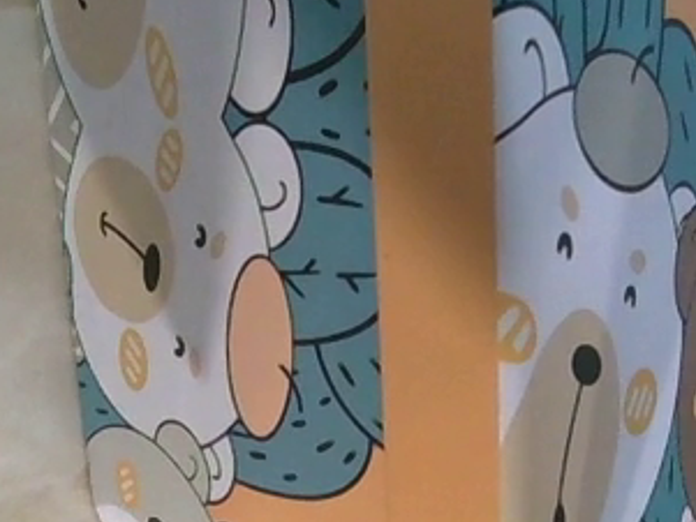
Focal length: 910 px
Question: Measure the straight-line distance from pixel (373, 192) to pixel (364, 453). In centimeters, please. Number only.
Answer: 3

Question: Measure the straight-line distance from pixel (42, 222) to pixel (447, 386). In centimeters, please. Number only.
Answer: 7

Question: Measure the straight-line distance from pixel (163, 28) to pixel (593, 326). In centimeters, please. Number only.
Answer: 6

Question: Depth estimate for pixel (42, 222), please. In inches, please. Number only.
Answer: 5

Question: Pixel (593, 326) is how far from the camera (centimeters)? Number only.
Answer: 9

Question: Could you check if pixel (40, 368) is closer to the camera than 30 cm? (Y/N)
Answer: Y

